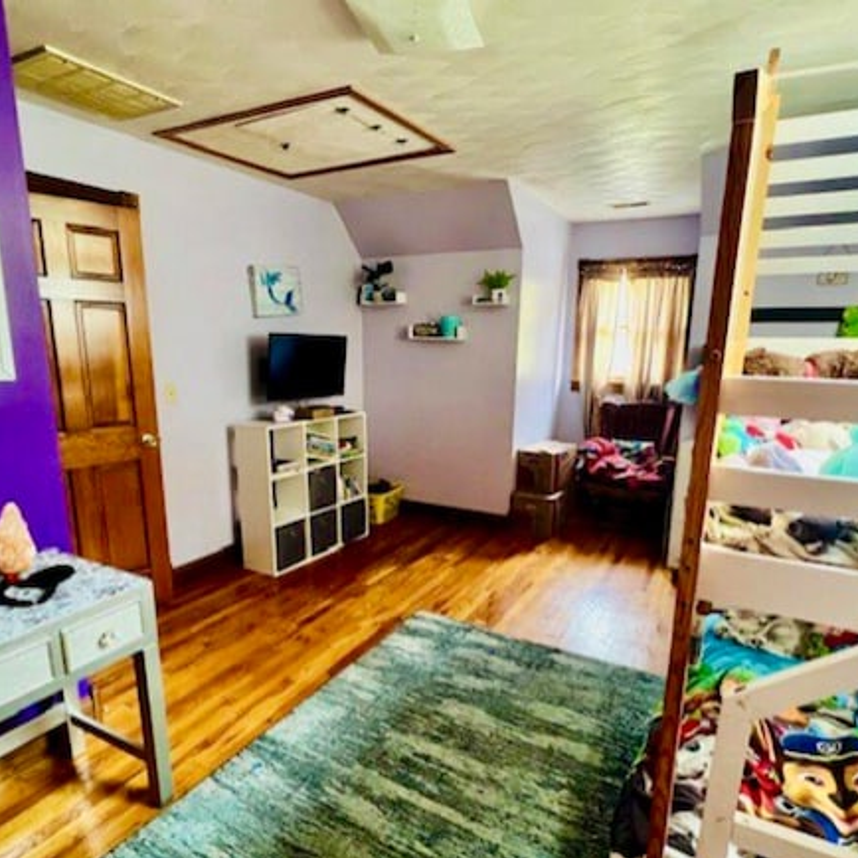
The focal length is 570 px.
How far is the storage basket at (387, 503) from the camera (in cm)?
453.1
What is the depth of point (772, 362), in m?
1.767
